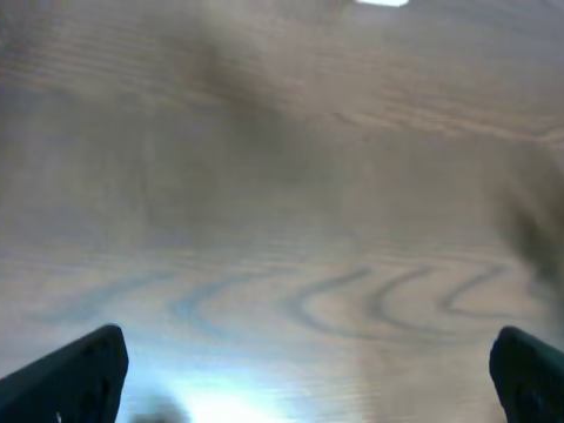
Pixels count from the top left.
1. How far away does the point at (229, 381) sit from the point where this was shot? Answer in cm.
It's about 38.8 cm away.
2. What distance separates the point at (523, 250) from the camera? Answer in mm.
The depth is 494 mm.
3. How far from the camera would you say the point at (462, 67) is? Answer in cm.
Roughly 53.4 cm.
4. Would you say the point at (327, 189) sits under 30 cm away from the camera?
no
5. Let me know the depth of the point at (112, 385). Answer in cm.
Looks like 9.3 cm.
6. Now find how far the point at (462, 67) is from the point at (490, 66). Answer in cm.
Just about 5.2 cm.
